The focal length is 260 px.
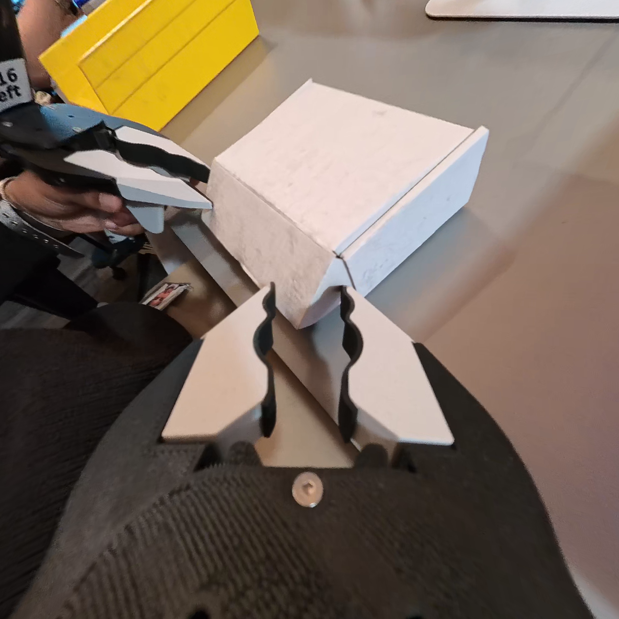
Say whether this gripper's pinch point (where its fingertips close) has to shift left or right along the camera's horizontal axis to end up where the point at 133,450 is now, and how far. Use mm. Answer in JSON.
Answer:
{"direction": "left", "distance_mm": 41}

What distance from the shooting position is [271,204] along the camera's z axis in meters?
0.161

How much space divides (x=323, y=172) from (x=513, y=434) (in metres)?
0.174

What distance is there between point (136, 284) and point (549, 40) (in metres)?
1.619

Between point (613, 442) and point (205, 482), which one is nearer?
point (205, 482)

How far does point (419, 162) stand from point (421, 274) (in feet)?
0.222

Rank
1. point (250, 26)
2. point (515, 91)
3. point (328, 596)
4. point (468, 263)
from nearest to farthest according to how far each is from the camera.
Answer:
point (328, 596) < point (468, 263) < point (515, 91) < point (250, 26)

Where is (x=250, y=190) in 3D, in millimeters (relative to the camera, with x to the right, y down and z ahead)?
(-40, -80, 174)

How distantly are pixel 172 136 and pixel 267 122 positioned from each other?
0.871 ft

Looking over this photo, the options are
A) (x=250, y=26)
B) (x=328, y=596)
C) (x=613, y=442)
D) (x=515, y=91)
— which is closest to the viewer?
(x=328, y=596)

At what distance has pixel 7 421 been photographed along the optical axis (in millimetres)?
151

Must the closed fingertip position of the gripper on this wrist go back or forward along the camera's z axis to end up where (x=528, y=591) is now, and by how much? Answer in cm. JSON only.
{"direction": "back", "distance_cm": 11.4}

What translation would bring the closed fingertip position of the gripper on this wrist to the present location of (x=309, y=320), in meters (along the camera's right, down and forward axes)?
(0.000, 0.021, 0.010)

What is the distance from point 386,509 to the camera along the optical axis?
0.047 m

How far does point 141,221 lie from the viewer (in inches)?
9.07

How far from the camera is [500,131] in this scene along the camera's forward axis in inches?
7.98

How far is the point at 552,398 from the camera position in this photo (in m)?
0.127

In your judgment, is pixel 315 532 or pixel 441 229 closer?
pixel 315 532

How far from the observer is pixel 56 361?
180mm

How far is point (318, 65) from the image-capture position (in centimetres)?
33.3

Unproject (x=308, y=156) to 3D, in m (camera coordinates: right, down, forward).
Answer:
(-0.001, -0.101, 0.171)

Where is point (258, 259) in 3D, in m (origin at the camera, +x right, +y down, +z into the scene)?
(-0.035, -0.035, 0.180)

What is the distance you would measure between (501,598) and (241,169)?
21.8 cm

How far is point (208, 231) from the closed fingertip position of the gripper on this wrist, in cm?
16.6

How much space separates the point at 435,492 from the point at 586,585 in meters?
0.122

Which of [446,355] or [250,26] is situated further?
[250,26]

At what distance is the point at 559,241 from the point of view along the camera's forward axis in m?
0.156
